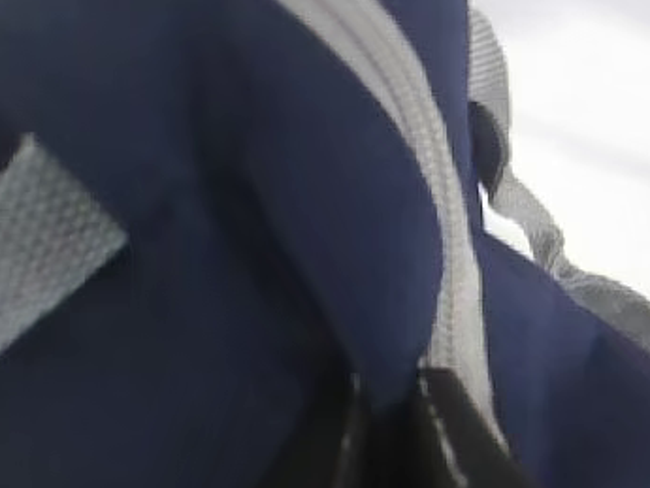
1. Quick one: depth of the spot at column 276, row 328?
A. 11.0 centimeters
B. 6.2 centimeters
A
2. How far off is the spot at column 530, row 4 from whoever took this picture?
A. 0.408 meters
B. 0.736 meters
A
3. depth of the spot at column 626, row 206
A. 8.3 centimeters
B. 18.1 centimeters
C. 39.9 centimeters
C
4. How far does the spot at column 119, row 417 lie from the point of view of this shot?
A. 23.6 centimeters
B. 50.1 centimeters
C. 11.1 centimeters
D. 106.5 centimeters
C
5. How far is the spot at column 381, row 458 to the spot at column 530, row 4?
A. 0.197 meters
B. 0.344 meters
B
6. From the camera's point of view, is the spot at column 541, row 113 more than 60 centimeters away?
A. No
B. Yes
A
